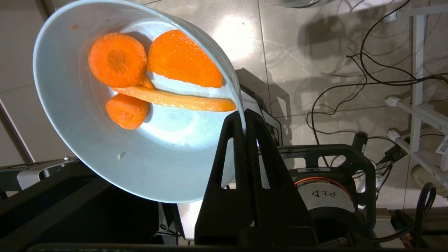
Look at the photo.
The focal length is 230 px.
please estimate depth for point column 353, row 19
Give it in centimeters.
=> 90.0
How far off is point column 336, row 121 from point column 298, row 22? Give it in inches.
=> 19.1
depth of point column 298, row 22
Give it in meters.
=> 0.945
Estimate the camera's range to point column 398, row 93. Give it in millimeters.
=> 966
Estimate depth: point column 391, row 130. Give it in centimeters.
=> 102.1
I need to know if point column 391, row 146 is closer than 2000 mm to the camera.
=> Yep.
